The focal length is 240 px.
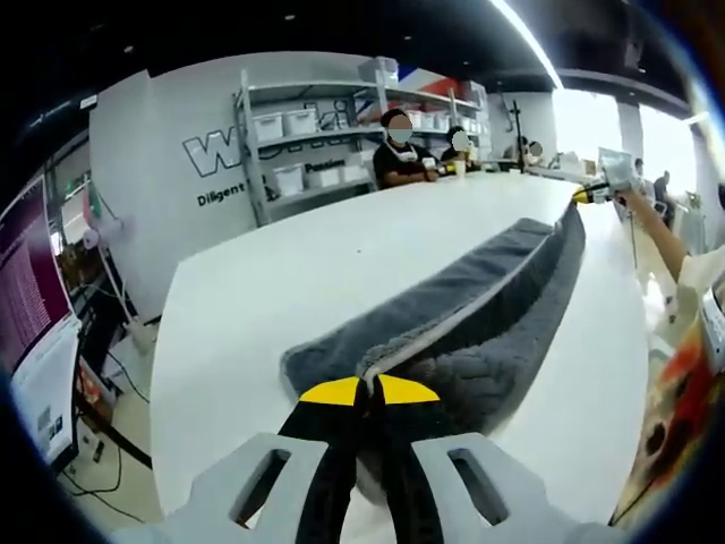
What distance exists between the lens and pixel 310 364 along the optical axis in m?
0.236

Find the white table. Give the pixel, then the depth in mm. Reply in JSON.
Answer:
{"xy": [283, 282], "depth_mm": 458}

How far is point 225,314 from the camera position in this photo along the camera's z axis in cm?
37.9

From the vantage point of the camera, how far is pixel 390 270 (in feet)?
1.442

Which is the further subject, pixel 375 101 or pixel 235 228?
pixel 375 101

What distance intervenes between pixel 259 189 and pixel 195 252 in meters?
1.048

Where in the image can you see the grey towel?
(476, 306)

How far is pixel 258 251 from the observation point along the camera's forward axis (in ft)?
2.182

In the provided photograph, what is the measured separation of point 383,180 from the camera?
67.12 inches

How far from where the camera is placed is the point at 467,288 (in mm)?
331

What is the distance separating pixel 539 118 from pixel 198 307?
266.18 inches

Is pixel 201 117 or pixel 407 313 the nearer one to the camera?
pixel 407 313

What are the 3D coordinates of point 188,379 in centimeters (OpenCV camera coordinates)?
(-24.7, 14.9, 24.0)

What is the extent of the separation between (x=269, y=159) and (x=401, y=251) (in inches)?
96.21

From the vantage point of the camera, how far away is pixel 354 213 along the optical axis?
0.873 metres

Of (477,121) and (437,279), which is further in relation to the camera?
(477,121)

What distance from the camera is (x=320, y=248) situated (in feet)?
1.953

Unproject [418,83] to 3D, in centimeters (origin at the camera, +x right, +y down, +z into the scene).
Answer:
(91.5, -332.8, 322.9)

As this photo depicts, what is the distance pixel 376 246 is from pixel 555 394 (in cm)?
46.5
